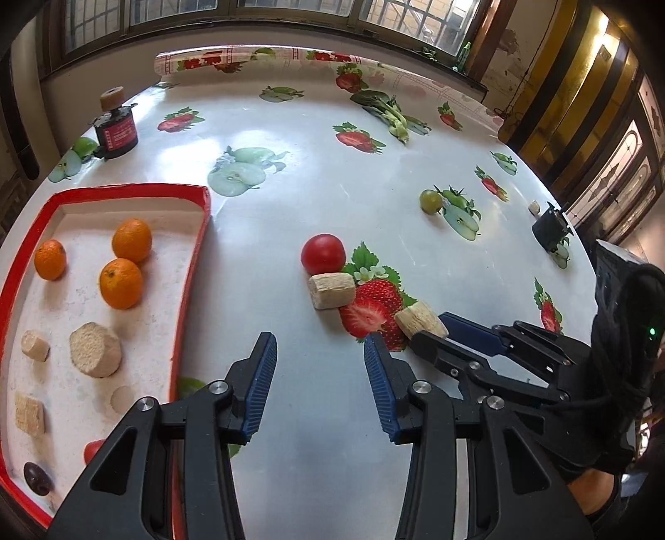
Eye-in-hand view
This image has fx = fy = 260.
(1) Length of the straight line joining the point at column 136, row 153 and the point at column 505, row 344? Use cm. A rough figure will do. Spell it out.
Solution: forty-three centimetres
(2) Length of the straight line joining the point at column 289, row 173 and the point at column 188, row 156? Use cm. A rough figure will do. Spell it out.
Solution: twelve centimetres
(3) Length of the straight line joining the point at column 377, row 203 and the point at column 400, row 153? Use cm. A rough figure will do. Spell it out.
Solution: fourteen centimetres
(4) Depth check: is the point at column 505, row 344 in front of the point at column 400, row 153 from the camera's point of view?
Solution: yes
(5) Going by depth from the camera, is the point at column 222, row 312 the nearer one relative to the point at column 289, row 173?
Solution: yes
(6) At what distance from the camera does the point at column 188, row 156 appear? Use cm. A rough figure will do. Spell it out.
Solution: twenty-five centimetres
